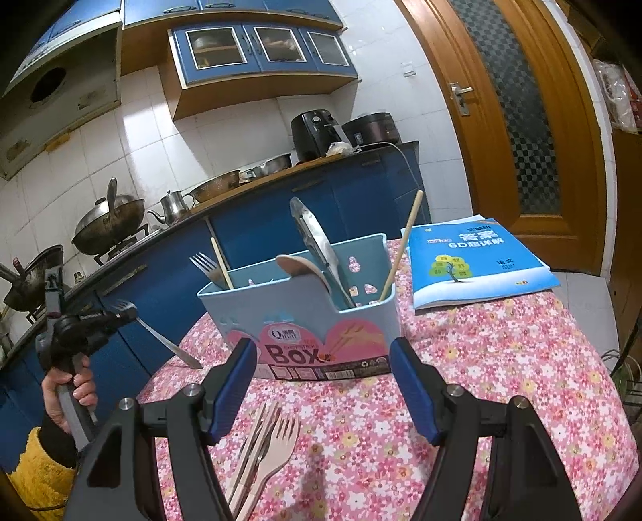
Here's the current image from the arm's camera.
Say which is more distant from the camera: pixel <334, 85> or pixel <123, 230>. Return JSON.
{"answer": "pixel <334, 85>"}
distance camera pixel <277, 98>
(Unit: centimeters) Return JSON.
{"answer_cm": 119.0}
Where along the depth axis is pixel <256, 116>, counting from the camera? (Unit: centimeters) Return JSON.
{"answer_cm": 113.5}
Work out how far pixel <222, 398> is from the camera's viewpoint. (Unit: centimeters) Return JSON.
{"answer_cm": 7.3}
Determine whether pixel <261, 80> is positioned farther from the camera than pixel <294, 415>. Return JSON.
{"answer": true}
